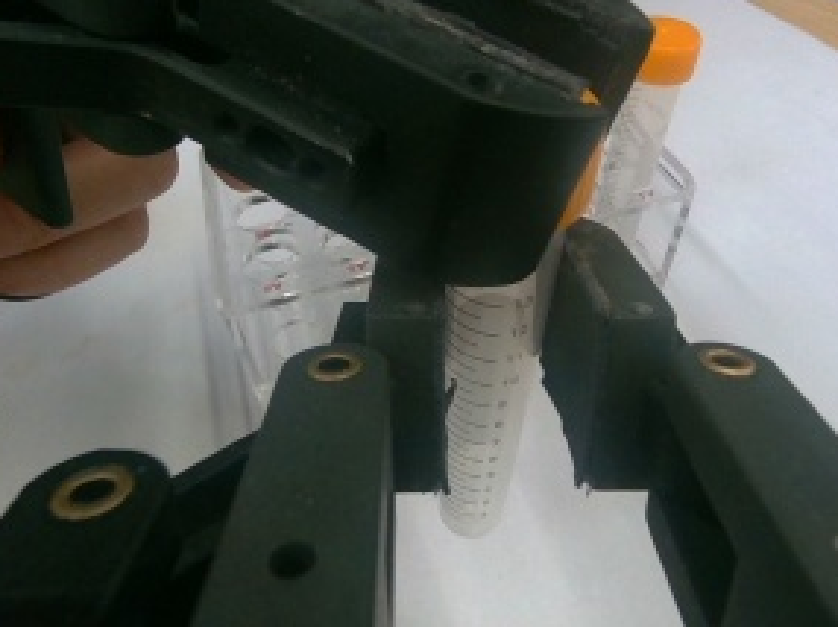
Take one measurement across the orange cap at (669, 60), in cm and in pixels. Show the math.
Physical span ≈ 1.9 cm
Endpoints: (664, 84), (679, 18)
Apparent span = √((679 − 664)² + (84 − 18)²) = 68 px
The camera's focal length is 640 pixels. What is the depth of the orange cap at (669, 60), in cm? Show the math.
Depth = focal length × physical span / apparent span = 640 × 1.9 / 68 = 17.9 cm
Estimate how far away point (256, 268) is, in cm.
19.2
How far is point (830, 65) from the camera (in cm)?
39.3
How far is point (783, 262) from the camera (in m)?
0.28
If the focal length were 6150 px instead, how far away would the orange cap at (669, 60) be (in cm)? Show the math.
Depth = focal length × physical span / apparent span = 6150 × 1.9 / 68 = 171.8 cm
